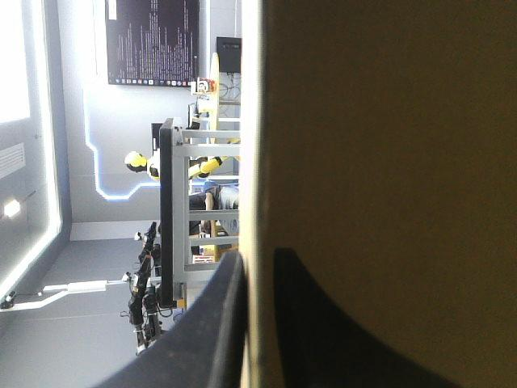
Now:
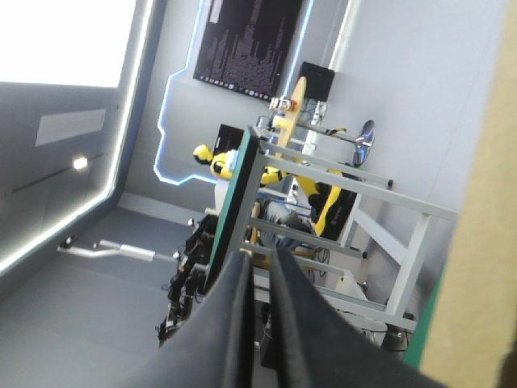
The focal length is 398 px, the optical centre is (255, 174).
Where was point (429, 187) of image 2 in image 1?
hidden
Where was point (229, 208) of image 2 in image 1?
[161, 210]
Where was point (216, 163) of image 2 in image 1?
[151, 166]
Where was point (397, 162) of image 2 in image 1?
hidden
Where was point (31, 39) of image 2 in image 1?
out of view
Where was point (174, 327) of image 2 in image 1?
[146, 347]
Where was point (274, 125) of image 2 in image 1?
[200, 110]
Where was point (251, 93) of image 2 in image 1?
[174, 83]
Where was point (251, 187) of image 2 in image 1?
[179, 182]
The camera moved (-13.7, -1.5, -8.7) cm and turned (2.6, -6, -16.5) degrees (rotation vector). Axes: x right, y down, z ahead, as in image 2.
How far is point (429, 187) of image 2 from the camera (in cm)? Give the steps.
In image 1: hidden, so can't triangulate
Depth by eye ≈ 229.6 cm
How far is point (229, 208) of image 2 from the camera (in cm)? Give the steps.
In image 1: (161, 210)
Lens distortion: small
Corrected for the turn = (161, 210) rotated by (-2.6, 6, 16.5) degrees = (195, 205)
Disparity in x = 195 - 229 = -34 px
Pixels from centre = 195 - 255 = -60 px
Depth = (focal length × move right - pixels from centre × move ahead) / disparity = (398 × (-13.7) - (-60) × (-8.7)) / (-34) = (-5452.6 - 522) / (-34) = -5974.6 / (-34) = 175.7 cm
